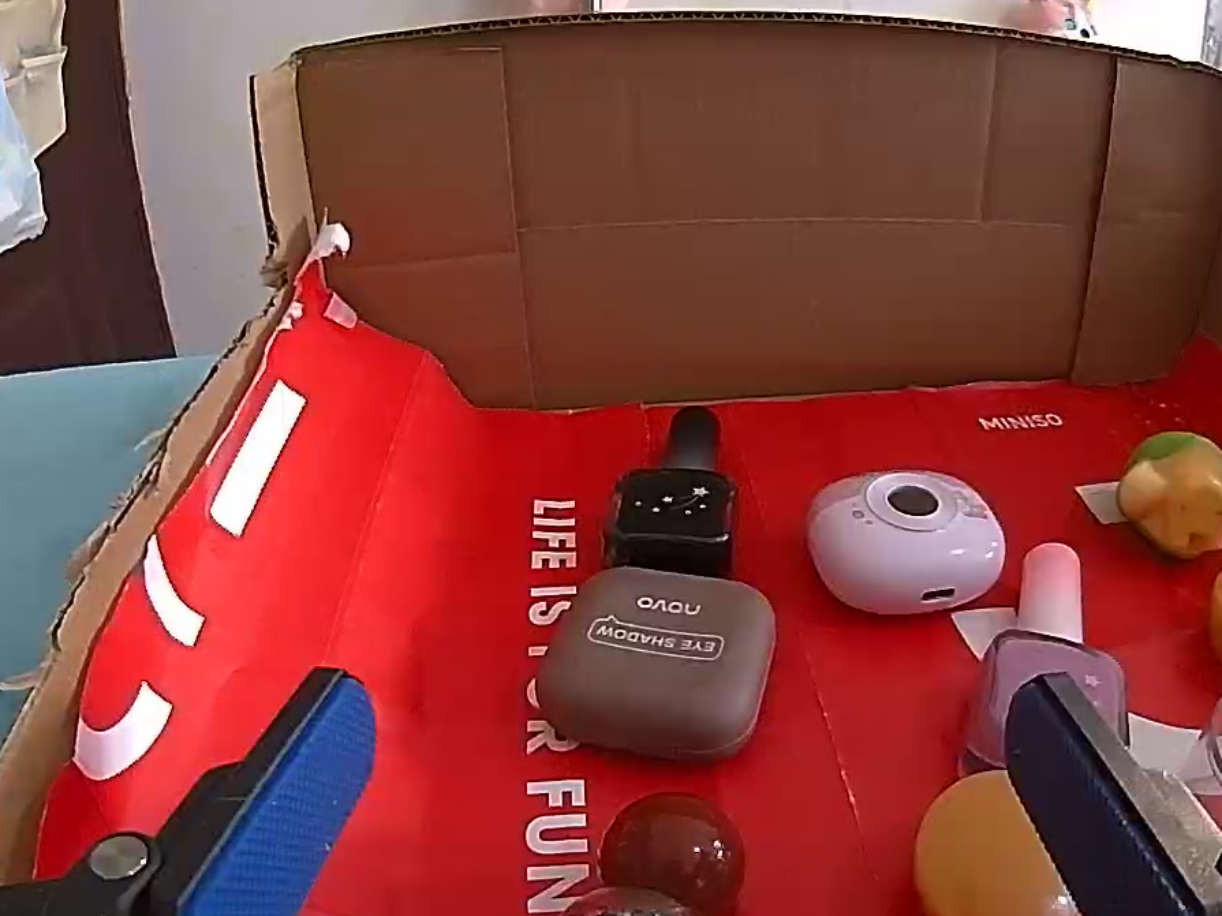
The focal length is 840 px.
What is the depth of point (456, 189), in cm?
25.7
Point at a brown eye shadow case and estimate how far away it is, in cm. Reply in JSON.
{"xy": [658, 664], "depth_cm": 17.5}
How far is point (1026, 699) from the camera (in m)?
0.10
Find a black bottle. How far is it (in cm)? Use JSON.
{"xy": [673, 516], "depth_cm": 21.8}
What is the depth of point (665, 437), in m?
0.28
